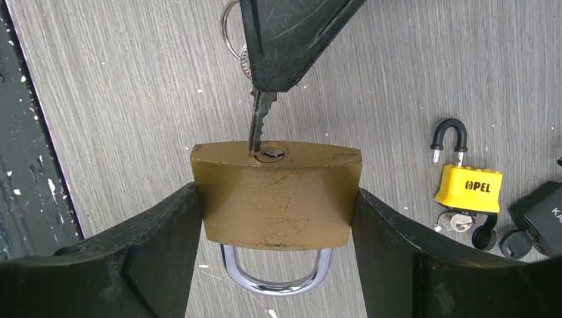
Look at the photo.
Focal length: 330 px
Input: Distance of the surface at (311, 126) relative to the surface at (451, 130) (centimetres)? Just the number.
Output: 12.8
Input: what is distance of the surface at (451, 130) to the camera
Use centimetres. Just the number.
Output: 29.1
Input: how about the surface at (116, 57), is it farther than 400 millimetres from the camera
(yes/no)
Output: No.
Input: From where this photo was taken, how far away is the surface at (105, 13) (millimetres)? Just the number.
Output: 251
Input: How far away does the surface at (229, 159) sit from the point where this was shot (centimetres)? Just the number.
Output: 12.5
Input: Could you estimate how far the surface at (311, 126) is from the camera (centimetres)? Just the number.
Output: 28.1
